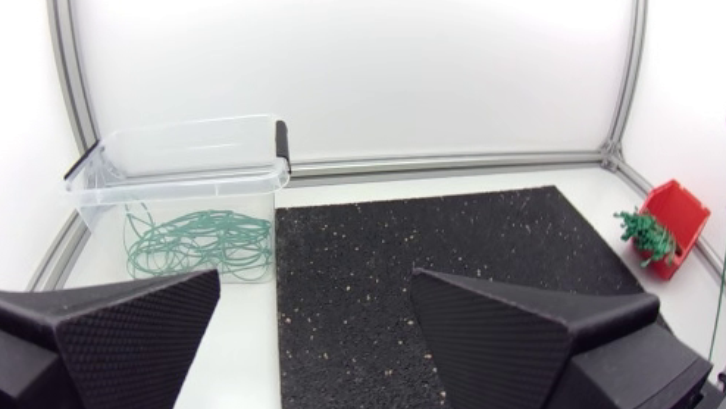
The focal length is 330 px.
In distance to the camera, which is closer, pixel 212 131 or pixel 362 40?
pixel 212 131

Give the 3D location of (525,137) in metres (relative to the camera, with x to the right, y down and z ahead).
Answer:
(0.406, -0.157, 0.744)

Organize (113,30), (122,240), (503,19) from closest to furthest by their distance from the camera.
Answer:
(122,240), (113,30), (503,19)

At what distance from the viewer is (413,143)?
68.5 centimetres

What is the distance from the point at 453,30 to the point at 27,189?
78.9 cm

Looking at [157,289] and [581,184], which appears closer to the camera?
[157,289]

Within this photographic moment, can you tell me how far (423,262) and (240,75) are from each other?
431 millimetres

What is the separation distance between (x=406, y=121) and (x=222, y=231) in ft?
1.420

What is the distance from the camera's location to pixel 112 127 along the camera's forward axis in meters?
0.501

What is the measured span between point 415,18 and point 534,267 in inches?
18.30

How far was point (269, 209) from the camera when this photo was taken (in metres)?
0.348

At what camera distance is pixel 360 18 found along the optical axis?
513 millimetres

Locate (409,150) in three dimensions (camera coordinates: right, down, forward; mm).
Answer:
(99, -111, 692)

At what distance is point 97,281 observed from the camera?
1.219 ft

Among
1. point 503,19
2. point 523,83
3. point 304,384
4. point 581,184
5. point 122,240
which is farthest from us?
point 581,184

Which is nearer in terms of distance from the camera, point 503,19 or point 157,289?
point 157,289

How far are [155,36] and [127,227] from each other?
1.145ft

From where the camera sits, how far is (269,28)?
48.6 cm

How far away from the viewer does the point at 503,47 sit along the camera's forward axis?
1.963ft

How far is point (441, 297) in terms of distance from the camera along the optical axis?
0.083m

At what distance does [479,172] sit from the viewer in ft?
2.341

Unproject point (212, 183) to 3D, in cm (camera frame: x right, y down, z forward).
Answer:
(-14.7, -2.0, 30.2)

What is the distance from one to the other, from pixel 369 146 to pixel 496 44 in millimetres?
345
